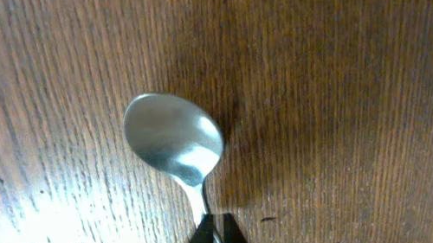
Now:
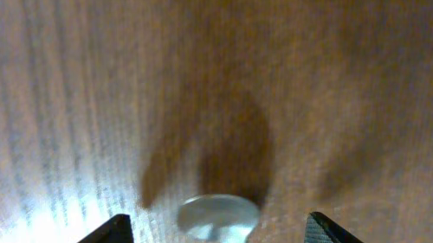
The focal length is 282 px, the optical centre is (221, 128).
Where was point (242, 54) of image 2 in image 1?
out of view
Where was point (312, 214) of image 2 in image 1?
on the gripper
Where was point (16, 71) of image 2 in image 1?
out of view
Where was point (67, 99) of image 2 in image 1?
out of view
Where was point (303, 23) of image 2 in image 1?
out of view
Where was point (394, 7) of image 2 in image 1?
out of view
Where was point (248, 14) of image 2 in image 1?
out of view
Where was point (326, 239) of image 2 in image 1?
on the gripper
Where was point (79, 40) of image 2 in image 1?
out of view
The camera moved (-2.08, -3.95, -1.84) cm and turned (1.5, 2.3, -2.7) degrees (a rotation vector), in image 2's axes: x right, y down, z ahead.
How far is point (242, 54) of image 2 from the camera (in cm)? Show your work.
In image 1: out of view, so can't triangulate
Estimated depth: about 8.5 cm
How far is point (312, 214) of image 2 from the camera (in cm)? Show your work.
In image 1: it moves with the camera, so can't triangulate
Estimated depth: about 9.1 cm
